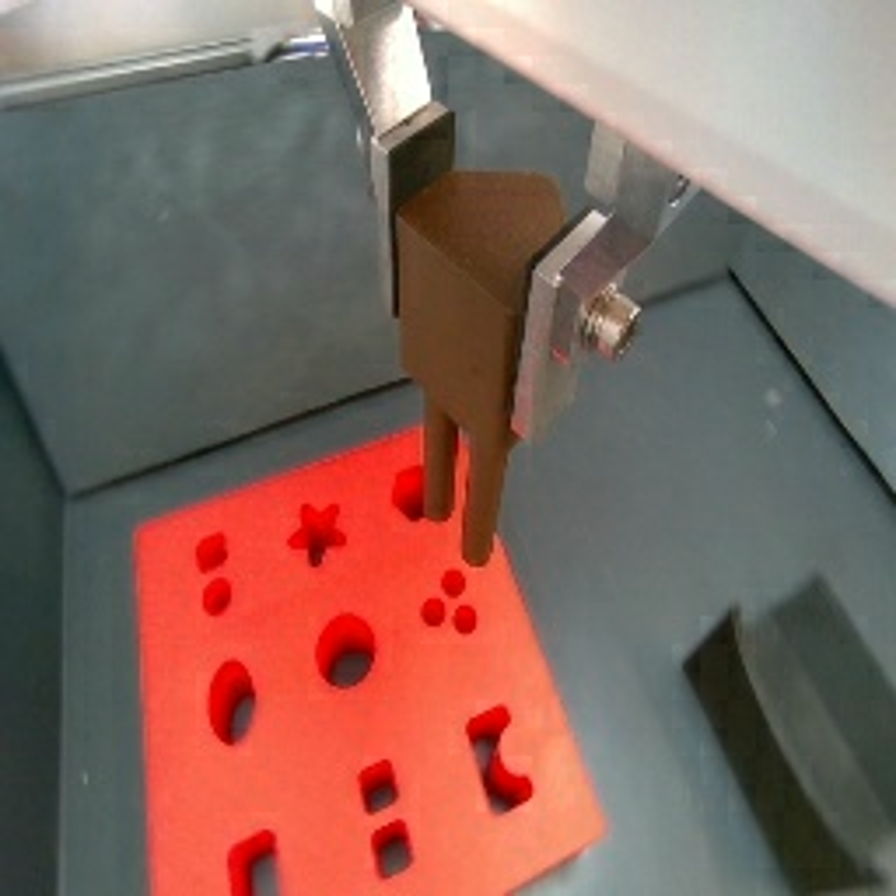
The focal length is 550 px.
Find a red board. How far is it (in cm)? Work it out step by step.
Position in the image: (302, 719)
Edges: (141, 677), (540, 657)
Span in the image = sqrt((540 - 141)^2 + (677 - 657)^2) = 400 px
Actual span ≈ 23.7 cm
Depth = focal length * actual span / span in the image = 550 * 23.7 / 400 = 32.6 cm
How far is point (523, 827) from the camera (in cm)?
29.3
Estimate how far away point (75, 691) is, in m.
0.36
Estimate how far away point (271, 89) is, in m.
0.42
